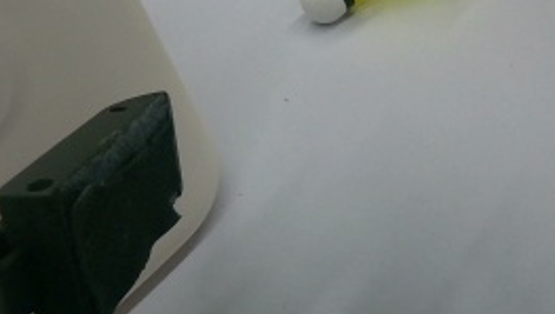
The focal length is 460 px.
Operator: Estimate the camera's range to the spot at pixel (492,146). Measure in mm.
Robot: 160
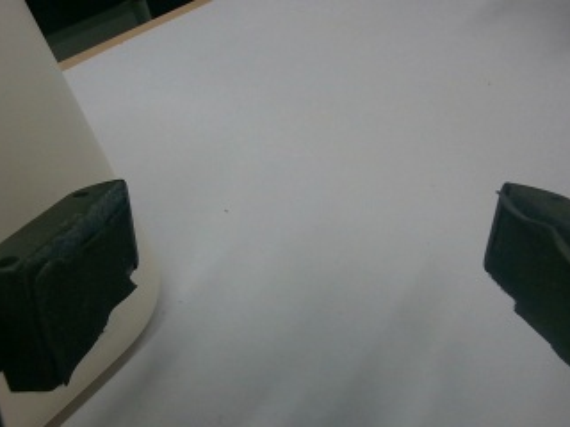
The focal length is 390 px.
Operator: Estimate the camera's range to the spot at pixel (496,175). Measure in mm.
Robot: 186
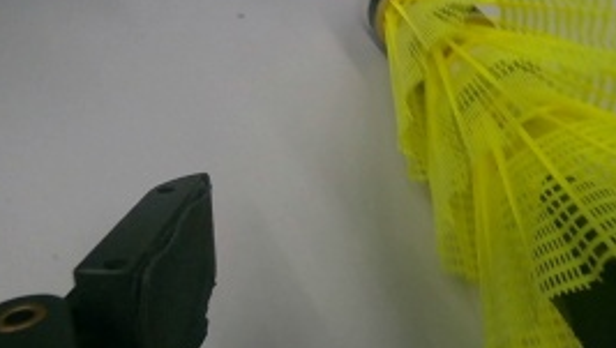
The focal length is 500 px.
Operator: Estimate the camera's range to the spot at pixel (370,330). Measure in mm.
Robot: 119
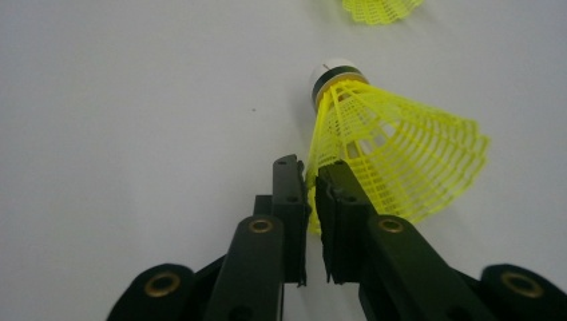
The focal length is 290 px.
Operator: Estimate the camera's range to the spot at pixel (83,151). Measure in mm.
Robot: 130
